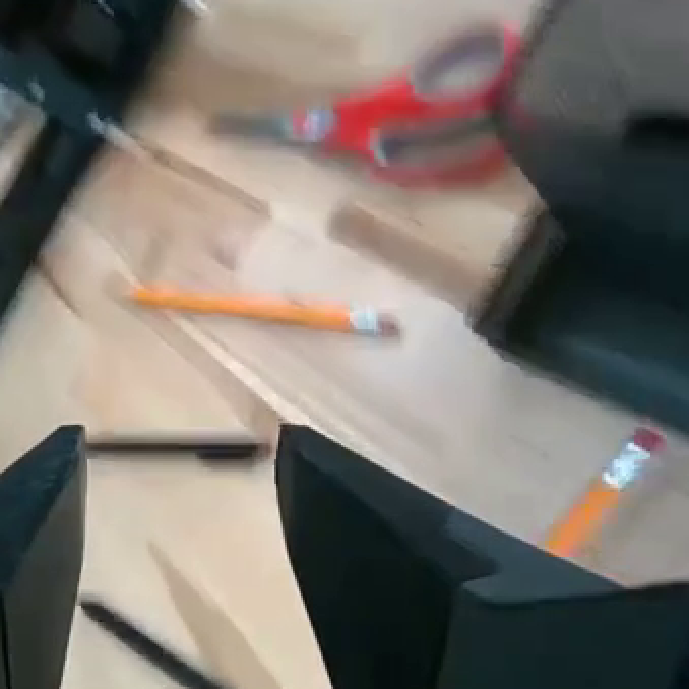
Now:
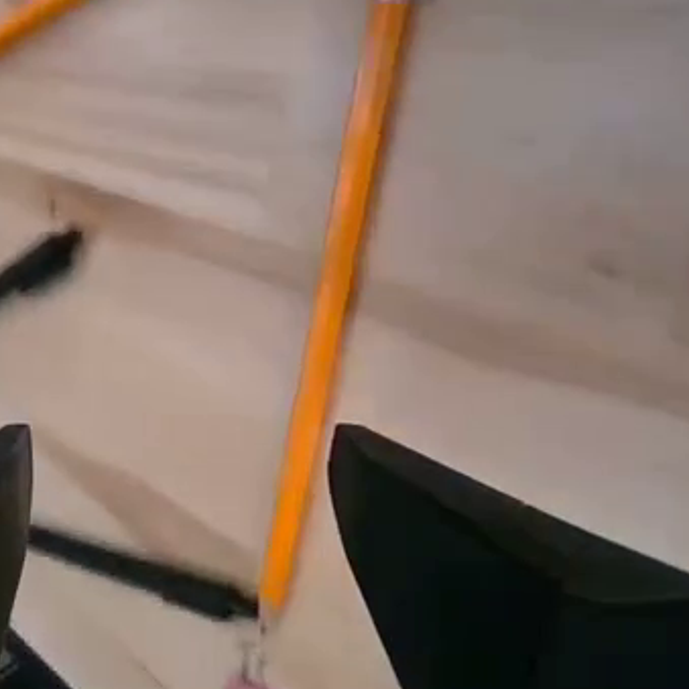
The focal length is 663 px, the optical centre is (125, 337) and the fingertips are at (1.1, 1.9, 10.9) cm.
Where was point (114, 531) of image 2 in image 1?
[188, 646]
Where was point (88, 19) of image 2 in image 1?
[341, 341]
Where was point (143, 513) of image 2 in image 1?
[215, 640]
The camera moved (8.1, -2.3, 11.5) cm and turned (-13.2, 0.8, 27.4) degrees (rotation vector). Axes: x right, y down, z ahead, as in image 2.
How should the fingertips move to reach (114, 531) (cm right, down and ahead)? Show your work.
In image 1: (188, 646)
Lens distortion: small
Corrected for the turn = (188, 646) rotated by (13.2, -0.8, -27.4) degrees = (266, 425)
Parallax in x = 266 - 114 = 152 px
Pixels from centre = 266 - 125 = 141 px
Depth = (focal length · move right - pixels from centre · move ahead) / parallax = (663 · 8.1 - 141 · 11.5) / 152 = (5370.3 - 1621.5) / 152 = 3748.8 / 152 = 24.7 cm
Right of the camera = (x - centre x) · depth / focal length = (114 - 125) · 24.7 / 663 = -0.4 cm
Down from the camera = (y - centre y) · depth / focal length = (531 - 337) · 24.7 / 663 = 7.2 cm
From the fingertips = (right, down, depth) - fingertips = (-0.4, 7.2, 24.7) - (1.1, 1.9, 10.9) = (-1.5, 5.3, 13.8) cm
Would the fingertips close on that exact spot? no
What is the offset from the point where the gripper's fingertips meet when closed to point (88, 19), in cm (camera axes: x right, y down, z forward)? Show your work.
In image 1: (341, 341)
Lens distortion: small
Corrected for the turn = (341, 341) rotated by (13.2, -0.8, -27.4) degrees = (280, 89)
Parallax in x = 280 - 88 = 192 px
Pixels from centre = 280 - 125 = 155 px
Depth = (focal length · move right - pixels from centre · move ahead) / parallax = (663 · 8.1 - 155 · 11.5) / 192 = (5370.3 - 1782.5) / 192 = 3587.8 / 192 = 18.7 cm
Right of the camera = (x - centre x) · depth / focal length = (88 - 125) · 18.7 / 663 = -1.0 cm
Down from the camera = (y - centre y) · depth / focal length = (19 - 337) · 18.7 / 663 = -9.0 cm
From the fingertips = (right, down, depth) - fingertips = (-1.0, -9.0, 18.7) - (1.1, 1.9, 10.9) = (-2.1, -10.9, 7.8) cm
Would the fingertips close on that exact spot? no
